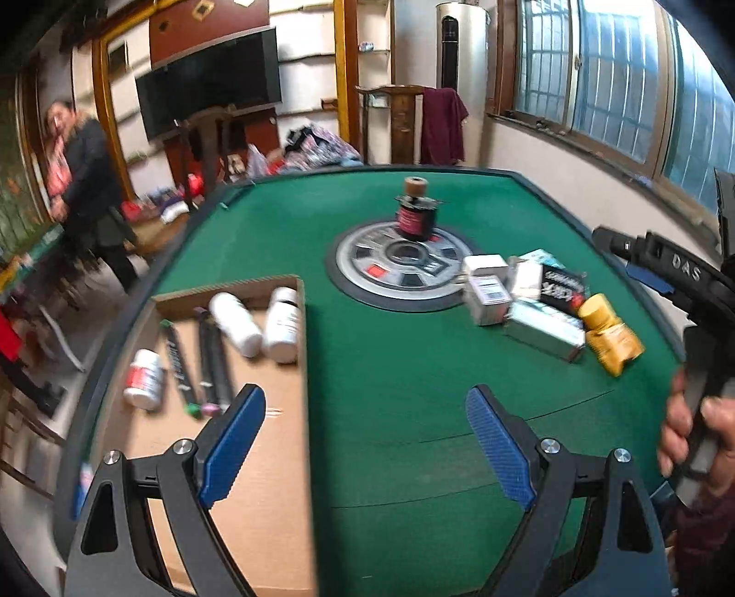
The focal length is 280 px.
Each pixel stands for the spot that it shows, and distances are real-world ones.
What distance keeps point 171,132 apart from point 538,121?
269.1 centimetres

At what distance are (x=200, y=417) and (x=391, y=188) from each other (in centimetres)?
56.0

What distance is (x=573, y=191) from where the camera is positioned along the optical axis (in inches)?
43.22

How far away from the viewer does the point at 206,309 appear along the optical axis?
0.300 metres

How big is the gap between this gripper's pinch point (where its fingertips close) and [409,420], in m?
0.114

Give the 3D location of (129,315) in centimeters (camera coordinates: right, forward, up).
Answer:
(-34.8, 30.6, -1.0)

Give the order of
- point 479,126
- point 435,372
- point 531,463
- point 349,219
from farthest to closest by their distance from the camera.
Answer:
point 479,126, point 349,219, point 435,372, point 531,463

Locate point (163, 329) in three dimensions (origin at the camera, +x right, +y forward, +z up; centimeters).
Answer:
(-25.7, 29.0, -2.5)

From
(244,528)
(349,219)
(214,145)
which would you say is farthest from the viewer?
(214,145)

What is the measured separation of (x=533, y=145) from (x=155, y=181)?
10.206 feet

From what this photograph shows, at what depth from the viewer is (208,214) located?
1.741 ft

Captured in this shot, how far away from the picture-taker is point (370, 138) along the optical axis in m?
1.971

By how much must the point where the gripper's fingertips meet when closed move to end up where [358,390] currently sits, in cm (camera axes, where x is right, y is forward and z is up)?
(-0.8, 11.4, -3.7)

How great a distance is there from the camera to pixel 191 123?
0.692m

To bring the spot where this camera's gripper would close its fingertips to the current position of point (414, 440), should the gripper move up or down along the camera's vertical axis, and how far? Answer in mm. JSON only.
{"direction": "down", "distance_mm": 71}

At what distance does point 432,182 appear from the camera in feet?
2.022

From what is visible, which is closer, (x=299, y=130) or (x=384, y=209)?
(x=384, y=209)

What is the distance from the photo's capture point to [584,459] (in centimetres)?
5.9

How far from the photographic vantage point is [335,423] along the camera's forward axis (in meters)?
0.222

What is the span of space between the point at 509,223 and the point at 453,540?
0.509m

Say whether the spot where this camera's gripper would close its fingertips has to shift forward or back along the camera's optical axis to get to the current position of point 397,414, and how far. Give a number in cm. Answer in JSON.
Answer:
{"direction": "forward", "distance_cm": 9.6}

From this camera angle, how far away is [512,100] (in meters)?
1.442

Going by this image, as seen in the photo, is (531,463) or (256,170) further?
(256,170)

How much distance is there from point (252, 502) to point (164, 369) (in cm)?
17.9

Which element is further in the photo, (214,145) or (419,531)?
(214,145)

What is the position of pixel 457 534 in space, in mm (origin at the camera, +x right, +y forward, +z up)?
(66, 148, -164)

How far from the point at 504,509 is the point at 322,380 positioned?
195mm
